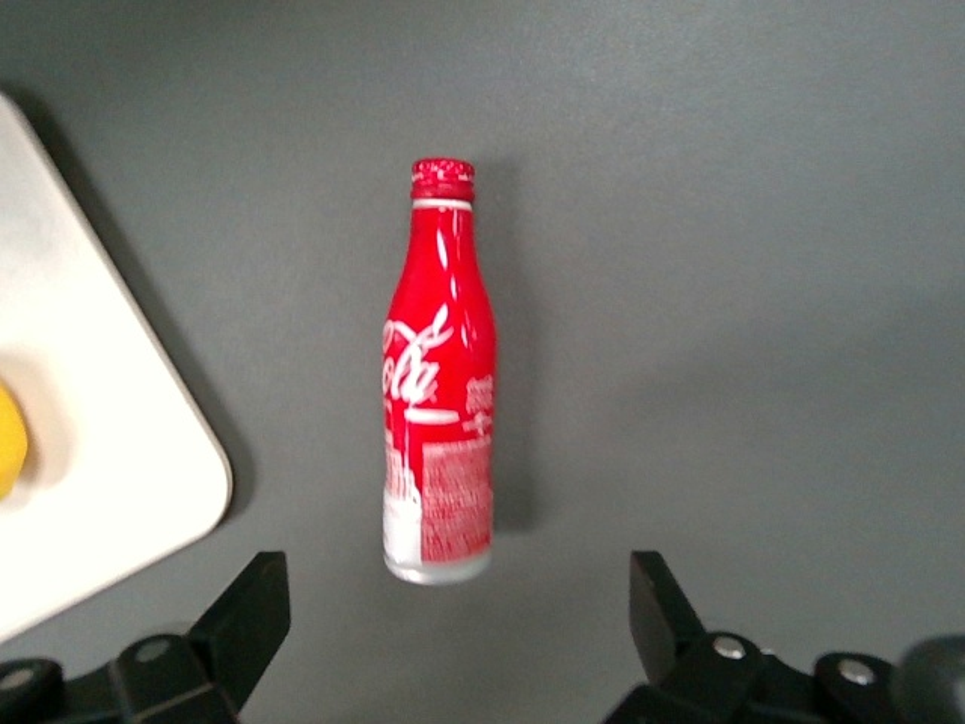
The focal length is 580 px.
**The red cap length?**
2.7 centimeters, roughly.

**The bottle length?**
18.5 centimeters, roughly.

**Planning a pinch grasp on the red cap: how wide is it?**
About 1.8 centimeters, judging by the image.

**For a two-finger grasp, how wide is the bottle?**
4.9 centimeters

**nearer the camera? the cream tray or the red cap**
I'd say the red cap.

